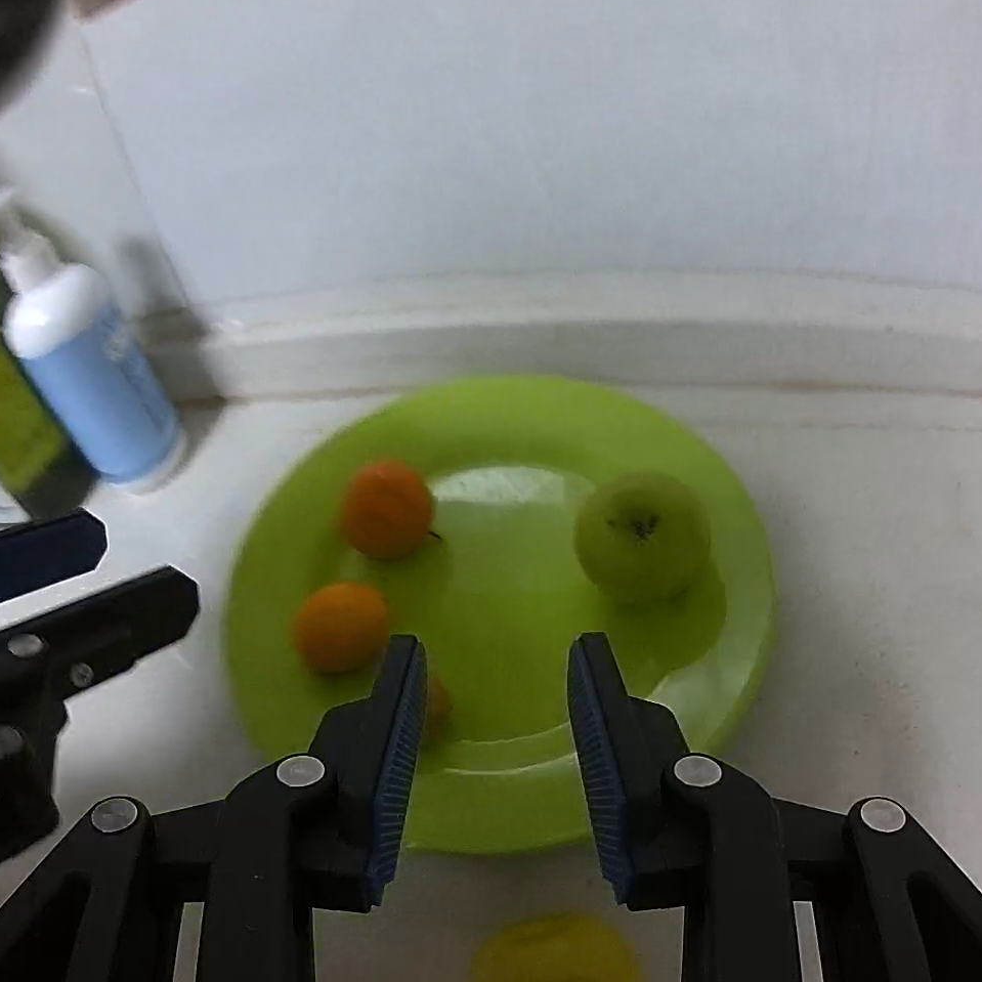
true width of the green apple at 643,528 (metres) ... 0.048
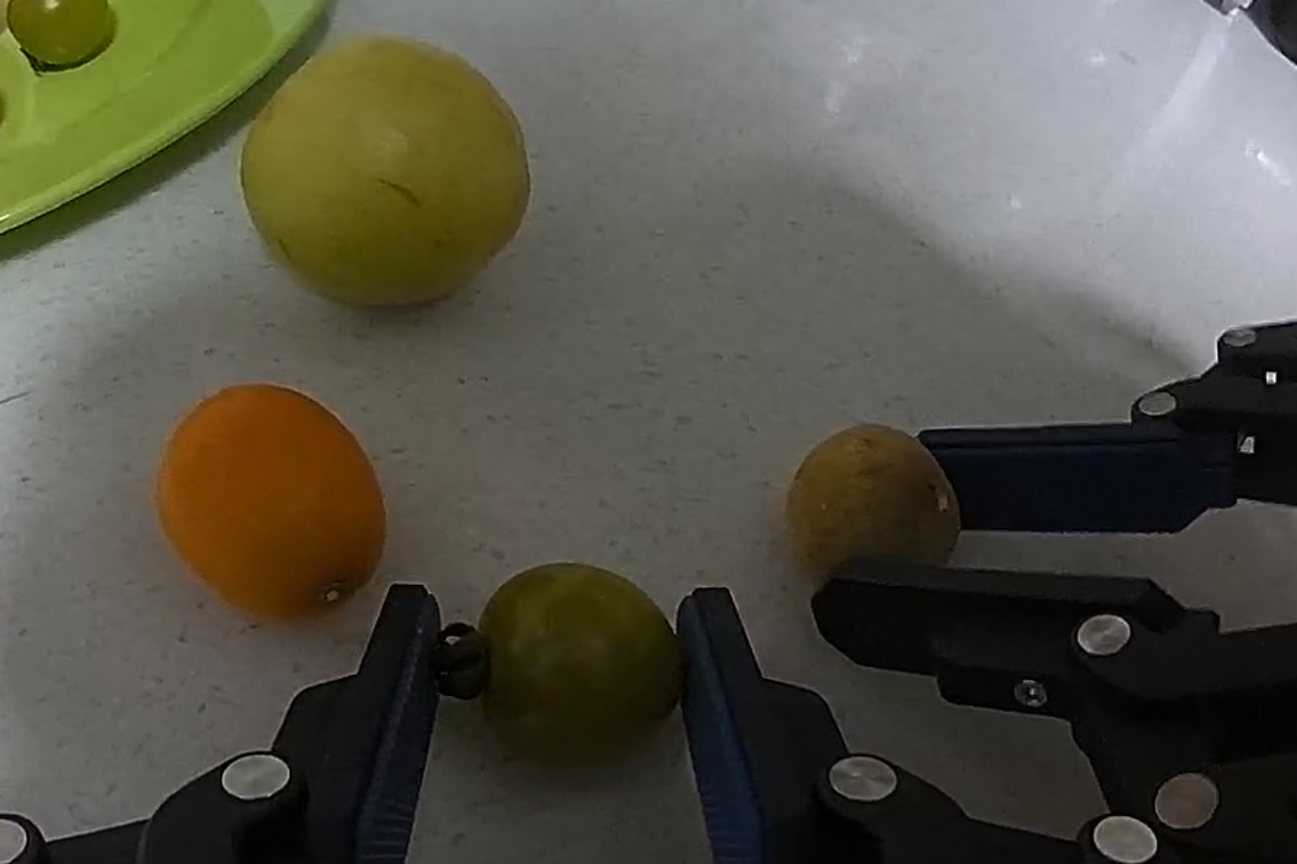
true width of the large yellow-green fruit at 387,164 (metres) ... 0.047
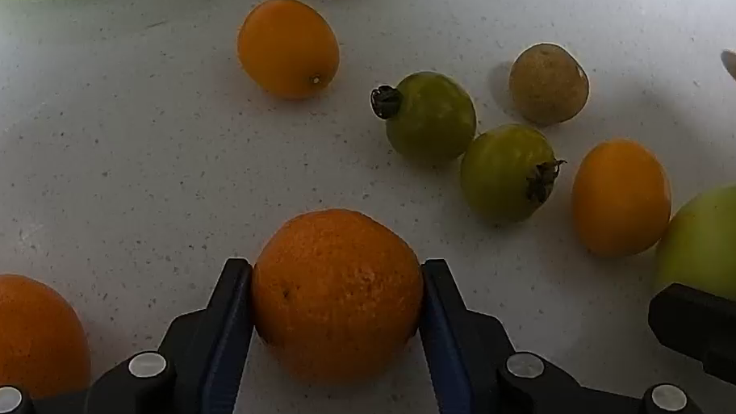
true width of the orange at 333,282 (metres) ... 0.037
